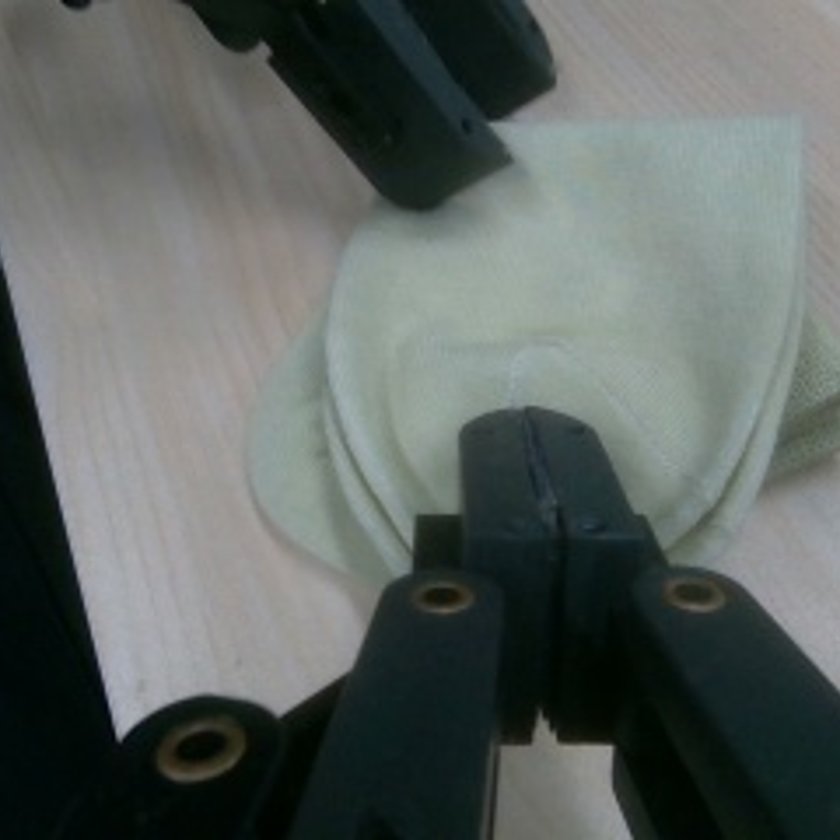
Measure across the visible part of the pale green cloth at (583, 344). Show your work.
Actual span ≈ 9.3 cm
Edge pixels: (287, 358), (826, 334)
Span in pixels = √((826 - 287)² + (358 - 334)²) = 540 px
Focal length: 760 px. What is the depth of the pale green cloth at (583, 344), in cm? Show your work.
Depth = focal length · actual span / span in pixels = 760 · 9.3 / 540 = 13.1 cm
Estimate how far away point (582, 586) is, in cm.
7.1
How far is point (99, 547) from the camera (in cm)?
13.2
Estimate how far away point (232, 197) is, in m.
0.166
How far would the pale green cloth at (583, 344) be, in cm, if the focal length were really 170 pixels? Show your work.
Depth = focal length · actual span / span in pixels = 170 · 9.3 / 540 = 2.9 cm
